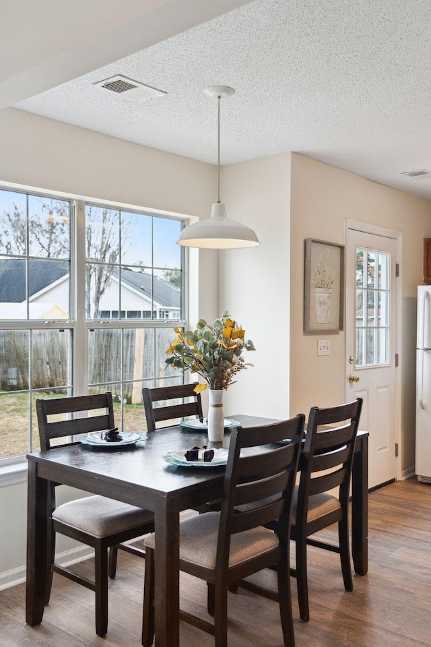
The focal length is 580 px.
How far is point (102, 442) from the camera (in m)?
2.854
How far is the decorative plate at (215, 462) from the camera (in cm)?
247.1
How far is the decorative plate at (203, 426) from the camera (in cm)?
326.6
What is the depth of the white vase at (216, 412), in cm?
290.6
